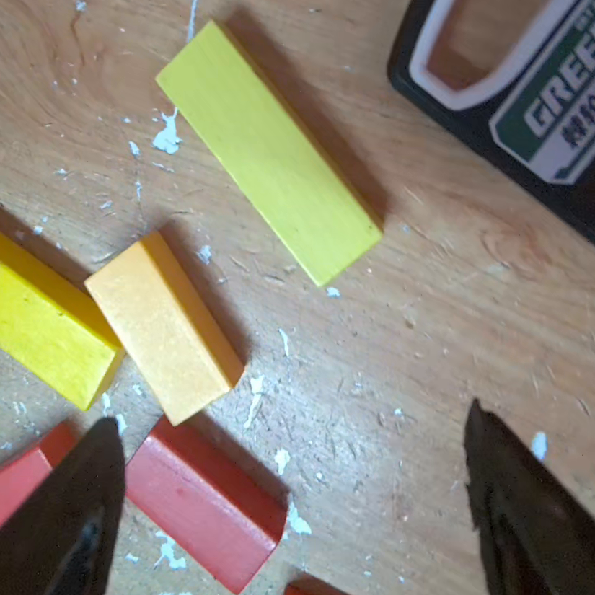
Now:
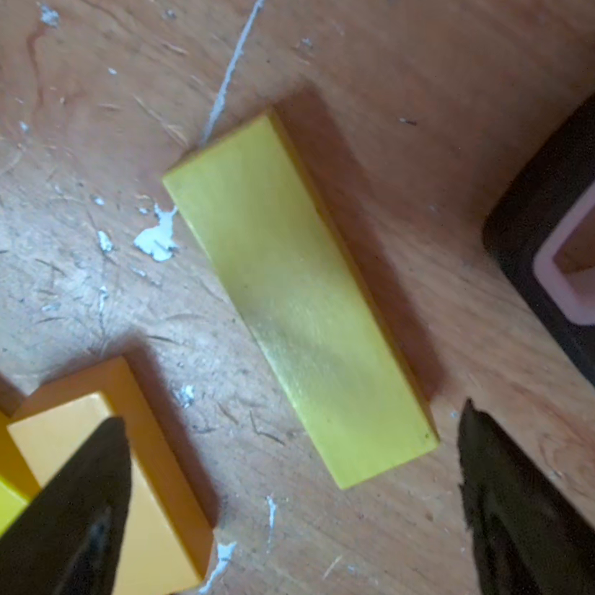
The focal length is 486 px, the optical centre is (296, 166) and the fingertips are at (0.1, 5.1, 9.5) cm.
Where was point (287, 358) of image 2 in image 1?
[261, 191]
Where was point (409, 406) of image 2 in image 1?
[352, 205]
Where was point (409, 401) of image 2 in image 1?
[351, 202]
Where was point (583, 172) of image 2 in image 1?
out of view
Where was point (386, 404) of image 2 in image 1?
[335, 207]
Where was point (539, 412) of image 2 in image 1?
[473, 212]
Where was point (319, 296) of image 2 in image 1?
[267, 133]
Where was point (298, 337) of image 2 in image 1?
[264, 172]
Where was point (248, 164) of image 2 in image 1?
[205, 53]
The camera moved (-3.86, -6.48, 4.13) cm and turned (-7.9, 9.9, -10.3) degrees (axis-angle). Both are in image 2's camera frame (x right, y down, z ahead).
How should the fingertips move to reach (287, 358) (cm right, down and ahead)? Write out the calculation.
Same point in image 1: (261, 191)
Lens distortion: small
Corrected for the turn = (261, 191) rotated by (7.9, -9.9, 10.3) degrees = (177, 109)
Parallax in y = 109 − 358 = -249 px
Pixels from centre = 109 − 166 = -57 px
Depth = (focal length × move down − pixels from centre × move ahead) ÷ parallax = (486 × (-6.48) − (-57) × 4.13) ÷ (-249) = (-3149.28 − (-235.41)) ÷ (-249) = -2913.87 ÷ (-249) = 11.7 cm
Right of the camera ≈ -0.2 cm
Down from the camera ≈ 4.3 cm
From the fingertips = (right, down, depth) − fingertips = (-0.2, 4.3, 11.7) − (0.1, 5.1, 9.5) = (-0.3, -0.8, 2.2) cm
Would the fingertips close on that exact spot? no
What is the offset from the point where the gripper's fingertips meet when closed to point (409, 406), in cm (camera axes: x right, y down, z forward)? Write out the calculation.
Same point in image 1: (352, 205)
Lens distortion: small
Corrected for the turn = (352, 205) rotated by (7.9, -9.9, 10.3) degrees = (266, 140)
Parallax in y = 140 − 406 = -266 px
Pixels from centre = 140 − 166 = -26 px
Depth = (focal length × move down − pixels from centre × move ahead) ÷ parallax = (486 × (-6.48) − (-26) × 4.13) ÷ (-266) = (-3149.28 − (-107.38)) ÷ (-266) = -3041.9 ÷ (-266) = 11.4 cm
Right of the camera ≈ 2.7 cm
Down from the camera ≈ 5.3 cm
From the fingertips = (right, down, depth) − fingertips = (2.7, 5.3, 11.4) − (0.1, 5.1, 9.5) = (2.6, 0.2, 1.9) cm
Would the fingertips close on that exact spot? no
